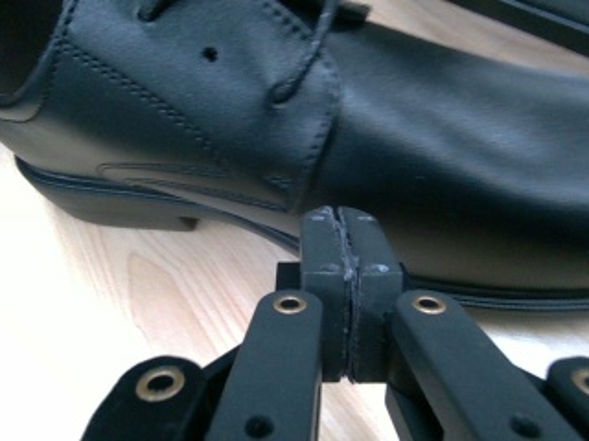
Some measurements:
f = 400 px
closer to camera (the spot at pixel (358, 342) vs the spot at pixel (15, 384)) - The spot at pixel (358, 342).
depth of the spot at pixel (172, 61) - 0.09 metres.
less depth (the spot at pixel (488, 109) vs the spot at pixel (133, 168)) - The spot at pixel (488, 109).
line length the spot at pixel (15, 384) to the spot at pixel (133, 168) - 0.12 metres.
depth to the spot at pixel (523, 256) - 0.10 metres.
